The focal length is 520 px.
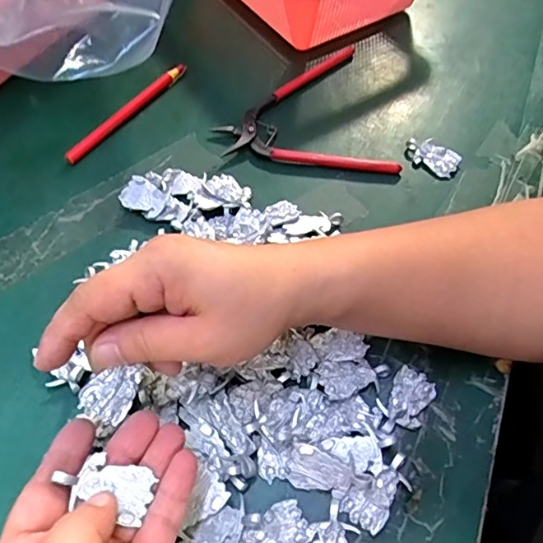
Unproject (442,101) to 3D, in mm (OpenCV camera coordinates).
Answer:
(146, -146, 445)

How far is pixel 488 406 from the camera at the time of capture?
300mm

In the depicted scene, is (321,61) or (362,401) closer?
(362,401)

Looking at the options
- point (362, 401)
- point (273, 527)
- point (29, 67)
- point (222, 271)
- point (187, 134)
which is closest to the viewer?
point (222, 271)

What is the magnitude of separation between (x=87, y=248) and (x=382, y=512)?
0.255 metres

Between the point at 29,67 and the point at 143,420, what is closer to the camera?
the point at 143,420

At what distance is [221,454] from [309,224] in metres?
0.167

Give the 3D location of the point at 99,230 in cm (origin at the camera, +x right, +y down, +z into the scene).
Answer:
(-12.5, -3.0, 37.7)

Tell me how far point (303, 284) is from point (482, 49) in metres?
0.366

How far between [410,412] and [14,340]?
0.247 meters

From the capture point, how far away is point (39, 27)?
1.151ft

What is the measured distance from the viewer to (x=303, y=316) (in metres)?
0.249

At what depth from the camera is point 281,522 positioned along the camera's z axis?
26.4cm

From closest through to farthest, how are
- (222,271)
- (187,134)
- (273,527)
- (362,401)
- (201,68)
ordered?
(222,271), (273,527), (362,401), (187,134), (201,68)

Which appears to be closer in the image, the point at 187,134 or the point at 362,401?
the point at 362,401

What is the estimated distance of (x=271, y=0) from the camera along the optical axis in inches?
17.41

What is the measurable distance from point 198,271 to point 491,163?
0.285m

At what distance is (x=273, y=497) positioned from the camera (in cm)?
27.4

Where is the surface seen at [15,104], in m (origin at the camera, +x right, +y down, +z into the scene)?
(-0.224, -0.146, 0.454)

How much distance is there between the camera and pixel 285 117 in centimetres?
43.6

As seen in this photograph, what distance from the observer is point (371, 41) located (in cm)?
49.5

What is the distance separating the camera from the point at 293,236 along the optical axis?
0.356 metres

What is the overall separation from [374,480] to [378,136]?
268 millimetres
